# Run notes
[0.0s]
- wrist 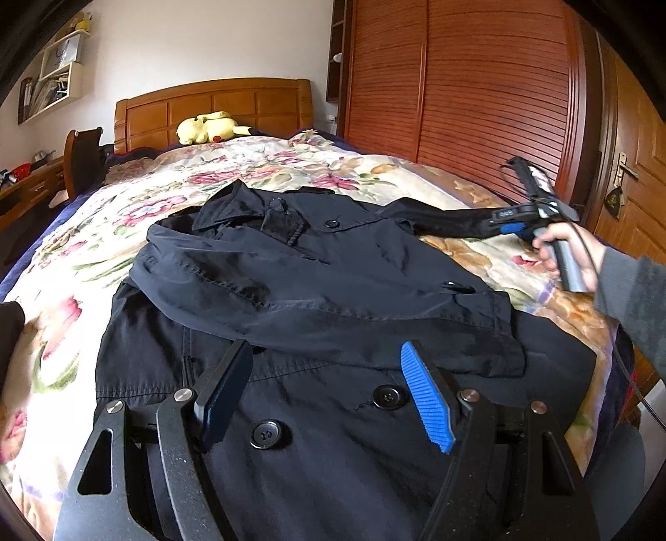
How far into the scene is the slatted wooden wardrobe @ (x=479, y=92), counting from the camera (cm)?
Estimated at 59.2 centimeters.
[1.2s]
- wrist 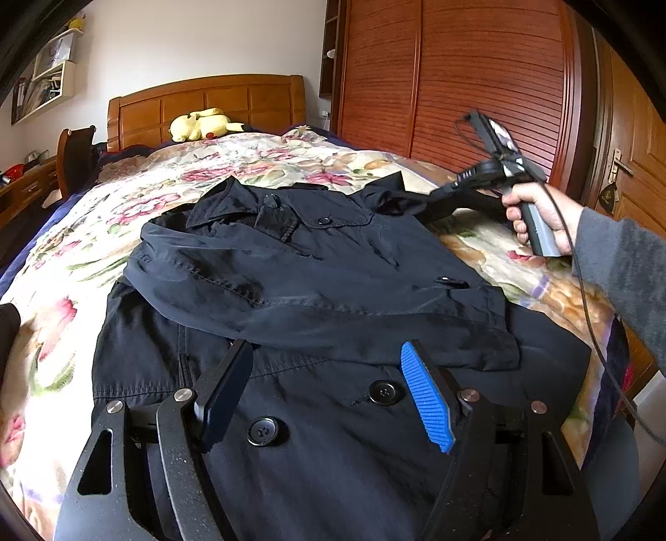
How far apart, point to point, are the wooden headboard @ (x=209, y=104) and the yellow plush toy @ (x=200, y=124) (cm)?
They're about 22.8 centimeters apart.
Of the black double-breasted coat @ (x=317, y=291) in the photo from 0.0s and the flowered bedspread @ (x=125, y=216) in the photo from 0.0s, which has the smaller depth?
The black double-breasted coat is closest.
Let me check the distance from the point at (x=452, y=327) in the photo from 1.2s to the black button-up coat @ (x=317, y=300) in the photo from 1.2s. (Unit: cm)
That's roughly 13.1 centimeters.
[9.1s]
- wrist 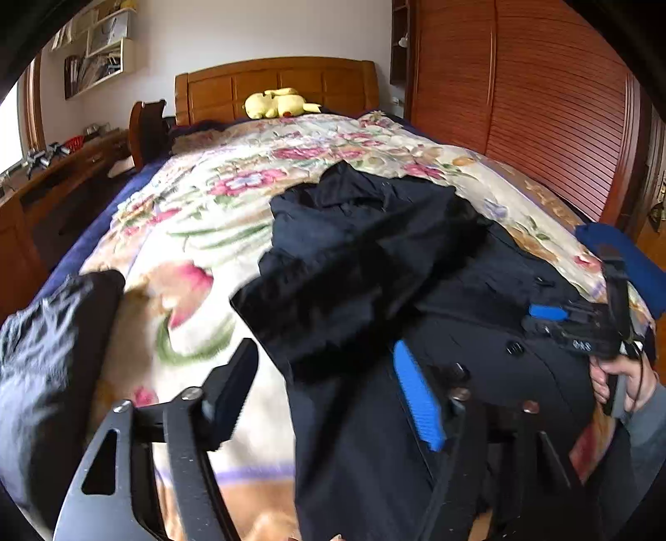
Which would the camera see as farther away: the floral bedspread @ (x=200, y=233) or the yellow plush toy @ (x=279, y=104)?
The yellow plush toy is the farther one.
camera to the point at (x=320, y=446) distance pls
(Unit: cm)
The camera is 15.3 centimeters from the point at (x=320, y=446).
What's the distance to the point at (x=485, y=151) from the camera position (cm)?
Depth: 89.4 centimeters.
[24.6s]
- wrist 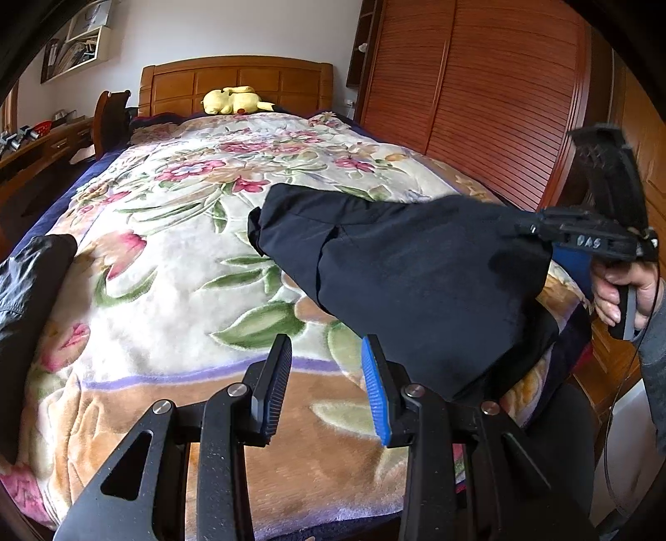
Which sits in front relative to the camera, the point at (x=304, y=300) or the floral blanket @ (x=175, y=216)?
The point at (x=304, y=300), I think.
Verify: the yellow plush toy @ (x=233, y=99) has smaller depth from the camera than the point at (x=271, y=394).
No
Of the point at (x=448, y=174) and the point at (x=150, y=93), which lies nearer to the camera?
The point at (x=448, y=174) is closer.
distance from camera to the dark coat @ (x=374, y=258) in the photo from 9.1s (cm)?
Roughly 27.1 centimeters.
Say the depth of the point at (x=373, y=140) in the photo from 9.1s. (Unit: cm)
Roughly 95.4 centimeters from the viewpoint.
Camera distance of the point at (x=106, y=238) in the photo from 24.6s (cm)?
32.9 centimeters, roughly.
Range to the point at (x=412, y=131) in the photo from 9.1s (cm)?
Around 118.6 centimeters.
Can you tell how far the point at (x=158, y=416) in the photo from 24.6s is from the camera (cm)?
Roughly 5.9 centimeters.
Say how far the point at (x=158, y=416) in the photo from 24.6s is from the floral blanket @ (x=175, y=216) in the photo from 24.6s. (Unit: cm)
Straight line: 43.6 centimeters.
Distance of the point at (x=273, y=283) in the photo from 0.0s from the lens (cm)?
I'd estimate 27.4 centimeters.
